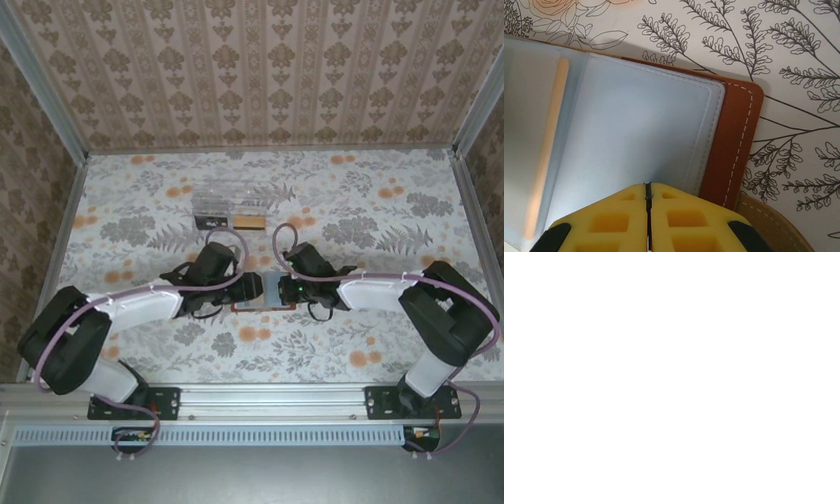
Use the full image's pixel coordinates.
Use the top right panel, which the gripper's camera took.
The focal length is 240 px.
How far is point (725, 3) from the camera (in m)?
0.095
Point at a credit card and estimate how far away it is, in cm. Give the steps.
Position in the image: (548, 142)
Edge pixels: (526, 240), (564, 59)
Apparent size = sqrt((564 - 526)**2 + (240 - 59)**2) = 185 px
Actual size ~ 8.6 cm
Distance = focal length * actual size / apparent size = 240 * 8.6 / 185 = 11.2 cm
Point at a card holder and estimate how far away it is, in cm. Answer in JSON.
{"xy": [650, 124], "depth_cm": 9.4}
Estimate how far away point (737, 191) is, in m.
0.087
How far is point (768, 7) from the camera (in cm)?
8.9
